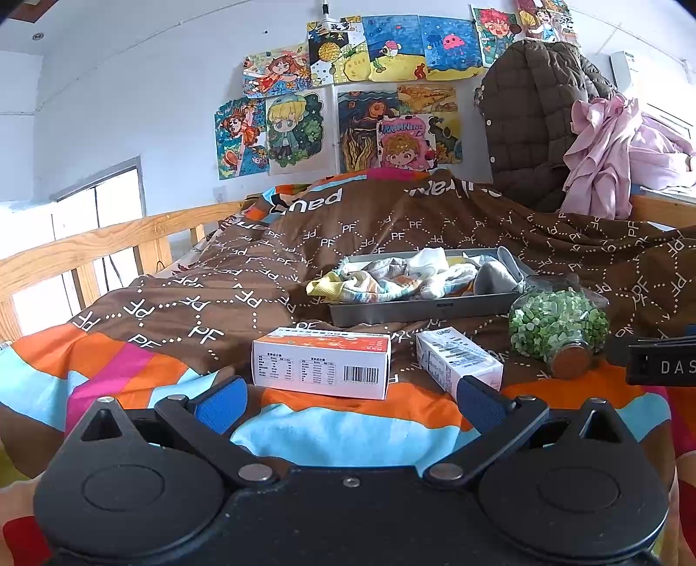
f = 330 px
Quick one: depth of the orange-and-white box @ 322,363? No need to be exact. Say it as you would aloud. eleven inches
Which one is deeper in the image, the grey tray @ 417,307 or the small white carton @ 457,359? the grey tray
Say how far the small white carton @ 457,359 is from the wooden bed rail @ 109,243. No need to be exact. Say it as you would aloud. twenty-four inches
How far is it from the grey tray @ 417,307 over to pixel 442,165? No need to be exact. Say it as you would aloud. forty-one inches
By how much does the camera's distance to the wooden bed rail @ 109,243 exceed its distance to pixel 360,449? No need to be exact. Say it as you would aloud. ten inches
What is the depth value of pixel 389,225? No need to be exact. Say it as you would aloud. thirty-one inches
